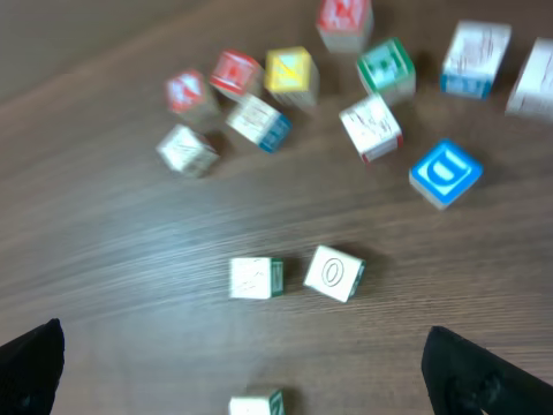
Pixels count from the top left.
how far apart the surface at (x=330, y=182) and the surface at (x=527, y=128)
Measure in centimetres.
13.0
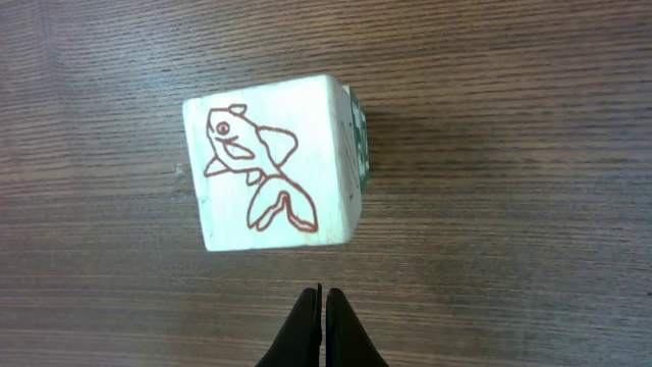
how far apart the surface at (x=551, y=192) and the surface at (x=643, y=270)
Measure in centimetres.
4.7
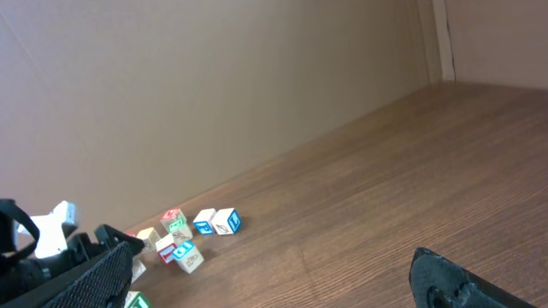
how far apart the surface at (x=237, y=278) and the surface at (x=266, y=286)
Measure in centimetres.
4.8
